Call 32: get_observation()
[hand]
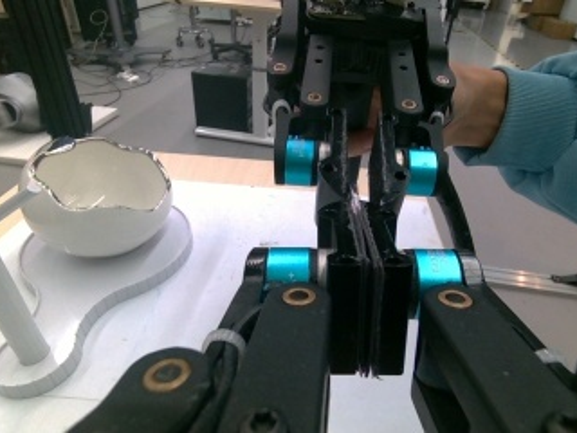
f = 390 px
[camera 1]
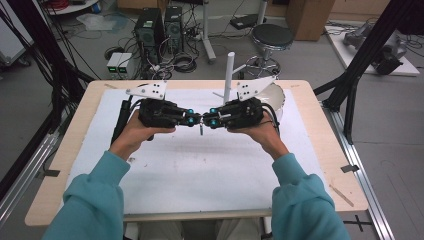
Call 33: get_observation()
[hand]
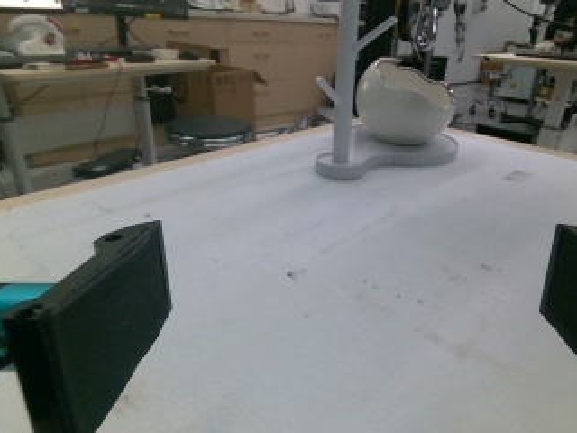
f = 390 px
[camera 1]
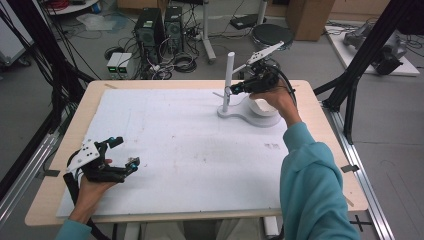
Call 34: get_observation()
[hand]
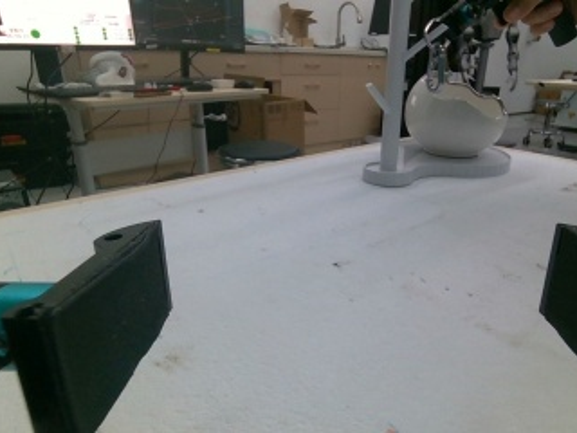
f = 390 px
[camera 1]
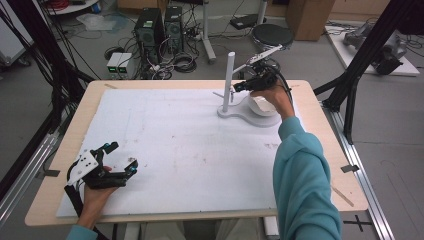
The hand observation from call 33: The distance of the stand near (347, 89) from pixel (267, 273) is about 0.240 meters.
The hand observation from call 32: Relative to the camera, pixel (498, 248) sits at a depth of 1.512 meters.
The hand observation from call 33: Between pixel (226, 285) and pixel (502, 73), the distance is 4.719 meters.
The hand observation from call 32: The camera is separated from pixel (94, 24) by 3.528 meters.
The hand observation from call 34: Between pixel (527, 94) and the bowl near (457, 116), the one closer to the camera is the bowl near (457, 116).
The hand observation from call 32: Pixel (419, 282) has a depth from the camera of 0.083 meters.
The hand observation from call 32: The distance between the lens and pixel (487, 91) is 0.233 meters.
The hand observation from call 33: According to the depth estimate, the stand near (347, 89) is 0.419 meters from the camera.
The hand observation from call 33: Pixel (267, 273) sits 0.276 meters from the camera.
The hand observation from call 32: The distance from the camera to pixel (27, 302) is 0.370 meters.
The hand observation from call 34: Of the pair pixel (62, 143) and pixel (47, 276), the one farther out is pixel (62, 143).
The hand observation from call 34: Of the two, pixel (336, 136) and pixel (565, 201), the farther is pixel (336, 136).
